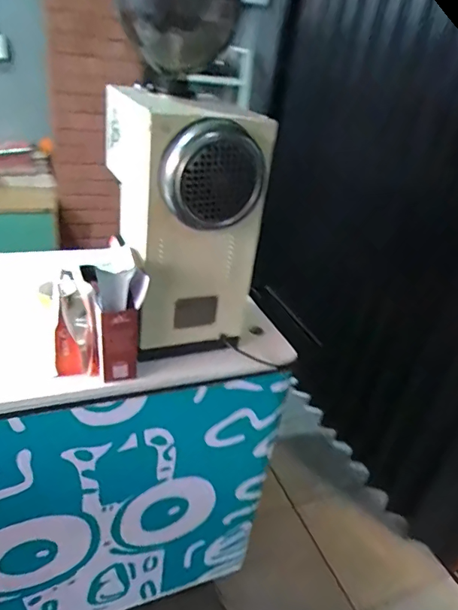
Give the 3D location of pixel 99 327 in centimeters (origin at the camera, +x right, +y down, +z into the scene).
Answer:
(-21.4, 3.7, 74.8)

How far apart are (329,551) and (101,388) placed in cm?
115.8

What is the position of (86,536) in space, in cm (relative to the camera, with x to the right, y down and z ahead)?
(-30.7, 49.8, 97.4)

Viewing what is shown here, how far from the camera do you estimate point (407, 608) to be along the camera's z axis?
140.1 cm

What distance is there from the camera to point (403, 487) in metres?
1.556

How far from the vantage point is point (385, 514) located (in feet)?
5.233

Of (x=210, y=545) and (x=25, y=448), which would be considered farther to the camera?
(x=210, y=545)

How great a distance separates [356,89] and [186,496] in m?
1.405

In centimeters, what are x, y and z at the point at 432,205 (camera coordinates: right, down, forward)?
(63.4, -31.1, 141.8)

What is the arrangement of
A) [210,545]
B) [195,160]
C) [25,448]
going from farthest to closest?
[210,545] > [25,448] > [195,160]

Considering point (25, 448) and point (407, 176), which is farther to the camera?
point (407, 176)

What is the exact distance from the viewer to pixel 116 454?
881mm

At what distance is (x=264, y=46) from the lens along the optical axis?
1760 millimetres

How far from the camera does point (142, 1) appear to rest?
68.1 centimetres

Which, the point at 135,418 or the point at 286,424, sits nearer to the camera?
the point at 135,418

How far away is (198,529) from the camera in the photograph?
1.118 meters

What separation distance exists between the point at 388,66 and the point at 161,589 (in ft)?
5.539

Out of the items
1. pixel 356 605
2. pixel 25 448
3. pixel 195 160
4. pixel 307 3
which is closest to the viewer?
pixel 195 160

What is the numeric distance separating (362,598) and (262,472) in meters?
0.708

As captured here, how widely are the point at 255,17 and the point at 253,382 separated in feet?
4.615

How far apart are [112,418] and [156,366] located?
12.3cm

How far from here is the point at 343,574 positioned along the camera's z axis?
1.483m

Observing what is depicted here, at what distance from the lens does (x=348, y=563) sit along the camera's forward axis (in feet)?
4.944
